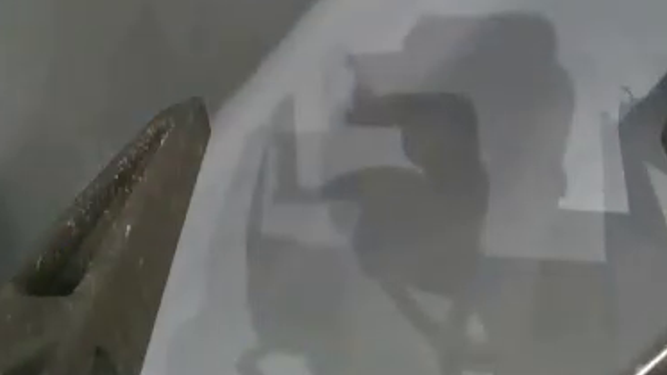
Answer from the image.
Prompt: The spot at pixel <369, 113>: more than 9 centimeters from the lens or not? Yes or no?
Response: yes

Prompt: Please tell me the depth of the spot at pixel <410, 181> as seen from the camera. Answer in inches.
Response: Looks like 6.9 inches.

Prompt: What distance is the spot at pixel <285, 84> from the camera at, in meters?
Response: I'd say 0.200 meters.

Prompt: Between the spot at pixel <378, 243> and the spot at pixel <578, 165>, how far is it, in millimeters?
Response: I'd say 63 millimeters.

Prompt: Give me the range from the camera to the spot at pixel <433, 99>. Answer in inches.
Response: Estimated at 6.9 inches.

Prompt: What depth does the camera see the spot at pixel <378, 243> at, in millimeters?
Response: It's roughly 178 millimeters from the lens.

